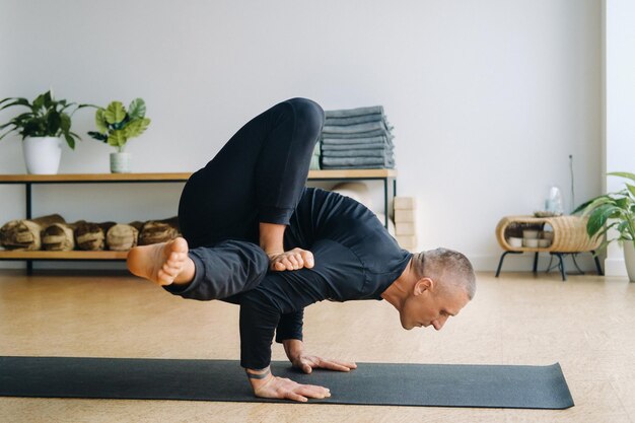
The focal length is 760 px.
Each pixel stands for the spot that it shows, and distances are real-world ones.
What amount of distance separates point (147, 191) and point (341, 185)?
136 cm

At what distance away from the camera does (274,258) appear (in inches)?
68.7

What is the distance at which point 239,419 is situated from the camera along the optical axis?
5.24 feet

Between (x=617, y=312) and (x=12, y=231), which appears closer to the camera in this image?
(x=617, y=312)

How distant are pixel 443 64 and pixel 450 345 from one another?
105 inches

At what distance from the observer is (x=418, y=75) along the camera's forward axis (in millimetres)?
4754

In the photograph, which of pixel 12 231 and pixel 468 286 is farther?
pixel 12 231

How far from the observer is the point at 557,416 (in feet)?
5.29

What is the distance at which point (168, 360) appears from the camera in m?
2.19

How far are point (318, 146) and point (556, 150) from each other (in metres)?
1.47

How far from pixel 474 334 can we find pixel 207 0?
10.5 ft

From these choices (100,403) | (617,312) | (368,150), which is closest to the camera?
(100,403)

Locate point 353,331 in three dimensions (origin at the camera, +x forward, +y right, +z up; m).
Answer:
(2.74, 0.13, -0.43)

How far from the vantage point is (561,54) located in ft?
15.1

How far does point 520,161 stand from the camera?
15.3 feet

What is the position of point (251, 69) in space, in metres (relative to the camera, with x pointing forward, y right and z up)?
(4.92, -0.43, 0.91)

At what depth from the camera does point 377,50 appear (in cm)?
478

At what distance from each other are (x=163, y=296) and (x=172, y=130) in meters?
1.54

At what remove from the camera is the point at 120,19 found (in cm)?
506

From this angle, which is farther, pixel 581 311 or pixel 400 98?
pixel 400 98

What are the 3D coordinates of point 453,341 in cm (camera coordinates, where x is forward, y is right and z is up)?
(250, 45, -43)

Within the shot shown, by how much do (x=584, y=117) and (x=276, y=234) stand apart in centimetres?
331

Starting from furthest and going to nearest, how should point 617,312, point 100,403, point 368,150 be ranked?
point 368,150
point 617,312
point 100,403
